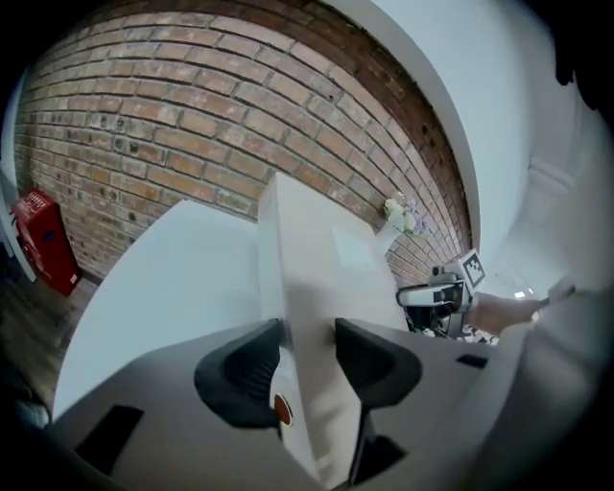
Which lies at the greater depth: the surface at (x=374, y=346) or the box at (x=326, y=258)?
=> The box at (x=326, y=258) lies farther out.
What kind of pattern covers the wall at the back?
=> Rows of bricks with pale mortar
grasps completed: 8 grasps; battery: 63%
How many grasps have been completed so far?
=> 8 grasps
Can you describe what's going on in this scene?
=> A gripper with dark fingers is reaching toward a pale, box-like object on a white surface. Flowers and another device with a square black-and-white marker are off to the right. The room has a curved-looking wall in the wide-angle view and a dark floor at the left.
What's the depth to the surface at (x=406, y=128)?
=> The depth is 370 millimeters.
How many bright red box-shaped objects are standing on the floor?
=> There is one.
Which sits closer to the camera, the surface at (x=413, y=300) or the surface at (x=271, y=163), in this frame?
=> Going with the surface at (x=413, y=300).
